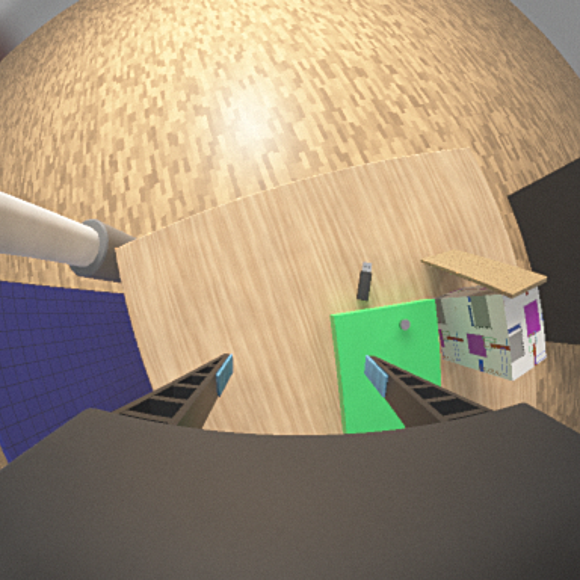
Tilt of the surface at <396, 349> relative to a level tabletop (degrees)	0
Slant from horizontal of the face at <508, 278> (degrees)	70
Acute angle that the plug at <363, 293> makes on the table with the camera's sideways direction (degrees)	80
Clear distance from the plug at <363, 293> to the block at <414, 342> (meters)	0.010
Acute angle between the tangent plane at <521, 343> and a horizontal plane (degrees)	0
